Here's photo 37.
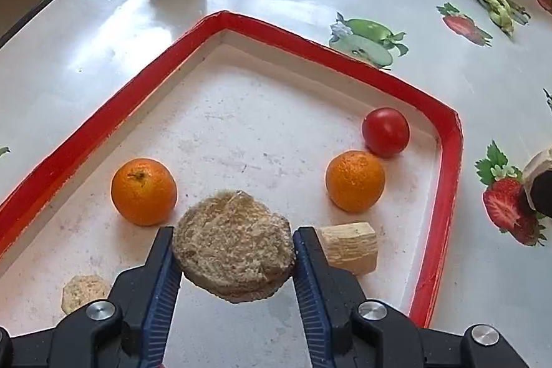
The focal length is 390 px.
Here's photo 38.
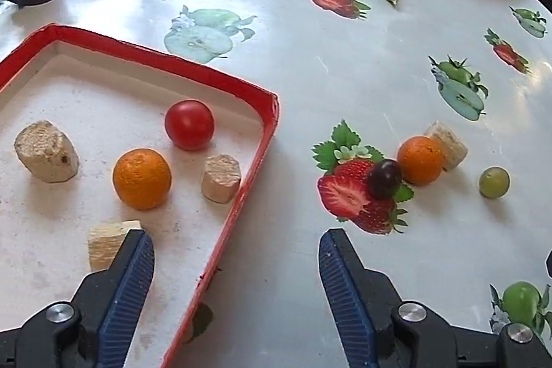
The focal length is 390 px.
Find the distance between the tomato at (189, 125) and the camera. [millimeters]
Approximately 240 mm
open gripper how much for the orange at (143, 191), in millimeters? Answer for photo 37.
Approximately 34 mm
